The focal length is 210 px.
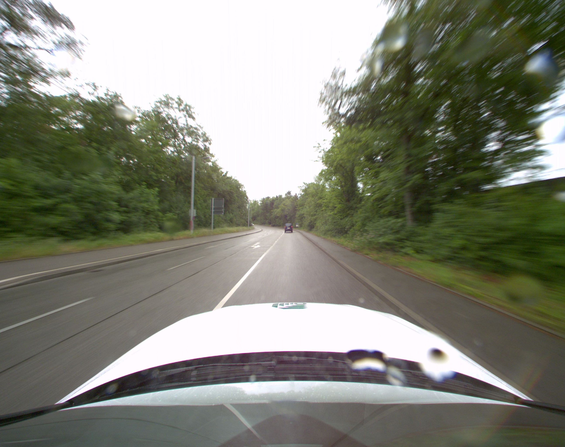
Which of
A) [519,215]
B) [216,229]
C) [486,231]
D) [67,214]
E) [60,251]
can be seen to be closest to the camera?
[486,231]

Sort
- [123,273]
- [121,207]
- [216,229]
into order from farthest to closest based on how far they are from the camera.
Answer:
[216,229] > [121,207] > [123,273]

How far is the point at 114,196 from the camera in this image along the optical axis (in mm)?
14192

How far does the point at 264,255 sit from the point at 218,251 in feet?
10.3

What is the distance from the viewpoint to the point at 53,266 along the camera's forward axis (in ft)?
23.8

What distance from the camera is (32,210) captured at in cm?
1005

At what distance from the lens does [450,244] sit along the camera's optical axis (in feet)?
20.0

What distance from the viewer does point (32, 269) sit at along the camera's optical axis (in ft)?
22.0

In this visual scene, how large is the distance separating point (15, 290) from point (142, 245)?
9.15m

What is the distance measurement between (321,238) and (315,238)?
673 mm

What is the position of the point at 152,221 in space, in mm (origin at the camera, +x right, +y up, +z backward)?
(-11995, 55, -18874)

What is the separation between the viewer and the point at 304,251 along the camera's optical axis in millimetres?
11670

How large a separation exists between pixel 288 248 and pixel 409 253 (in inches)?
285

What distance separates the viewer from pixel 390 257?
25.6 feet

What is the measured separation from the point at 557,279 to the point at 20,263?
14904 mm

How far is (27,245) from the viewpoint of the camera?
333 inches

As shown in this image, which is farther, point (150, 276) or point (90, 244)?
point (90, 244)

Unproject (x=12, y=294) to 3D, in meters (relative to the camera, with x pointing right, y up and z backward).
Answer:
(-6.07, -1.58, -4.70)

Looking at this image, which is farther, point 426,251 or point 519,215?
point 426,251

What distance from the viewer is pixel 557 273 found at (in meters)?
4.09

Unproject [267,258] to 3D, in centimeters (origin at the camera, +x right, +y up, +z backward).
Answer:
(-85, -160, -944)

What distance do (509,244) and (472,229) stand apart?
152 cm

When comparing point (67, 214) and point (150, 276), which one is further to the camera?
point (67, 214)
